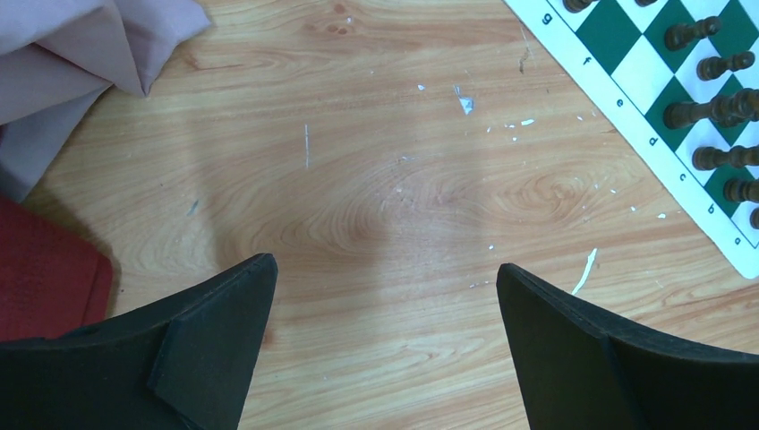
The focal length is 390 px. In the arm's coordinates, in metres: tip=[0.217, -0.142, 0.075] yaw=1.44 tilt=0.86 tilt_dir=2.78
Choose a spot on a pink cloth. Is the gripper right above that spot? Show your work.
Pink cloth: at (80, 45)
Where the gripper would land: (354, 245)
Gap right in the image ≈ -0.105 m
Gap up in the image ≈ 0.075 m
Image right, in the arm's axes = (cos(yaw), sin(yaw)) = (cos(1.44), sin(1.44)) = (0.130, 0.991)
Image up, in the arm's axes = (-sin(yaw), cos(yaw)) = (-0.991, 0.130)
Move = gap right × image right + gap up × image up = -0.105 × (0.130, 0.991) + 0.075 × (-0.991, 0.130) = (-0.088, -0.094) m
New position = tip + move = (0.217, -0.142) + (-0.088, -0.094) = (0.129, -0.236) m
Distance to move = √((-0.088)² + (-0.094)²) = 0.129 m
Lined up (within 0.02 m)? 0.129 ≥ 0.02, so no
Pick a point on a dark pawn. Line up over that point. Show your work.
Dark pawn: at (684, 33)
Where the gripper would land: (354, 245)
Gap right in the image ≈ 0.207 m
Gap up in the image ≈ 0.135 m
Image right, in the arm's axes = (cos(yaw), sin(yaw)) = (cos(1.44), sin(1.44)) = (0.130, 0.991)
Image up, in the arm's axes = (-sin(yaw), cos(yaw)) = (-0.991, 0.130)
Move = gap right × image right + gap up × image up = 0.207 × (0.130, 0.991) + 0.135 × (-0.991, 0.130) = (-0.107, 0.223) m
New position = tip + move = (0.217, -0.142) + (-0.107, 0.223) = (0.110, 0.081) m
Distance to move = √((-0.107)² + 0.223²) = 0.247 m
Lined up to begin with (within 0.02 m)? 0.247 ≥ 0.02, so no
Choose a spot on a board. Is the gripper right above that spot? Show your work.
Board: at (636, 76)
Where the gripper would land: (354, 245)
Gap right in the image ≈ 0.184 m
Gap up in the image ≈ 0.110 m
Image right, in the arm's axes = (cos(yaw), sin(yaw)) = (cos(1.44), sin(1.44)) = (0.130, 0.991)
Image up, in the arm's axes = (-sin(yaw), cos(yaw)) = (-0.991, 0.130)
Move = gap right × image right + gap up × image up = 0.184 × (0.130, 0.991) + 0.110 × (-0.991, 0.130) = (-0.085, 0.197) m
New position = tip + move = (0.217, -0.142) + (-0.085, 0.197) = (0.132, 0.055) m
Distance to move = √((-0.085)² + 0.197²) = 0.215 m
Lined up (within 0.02 m)? 0.215 ≥ 0.02, so no
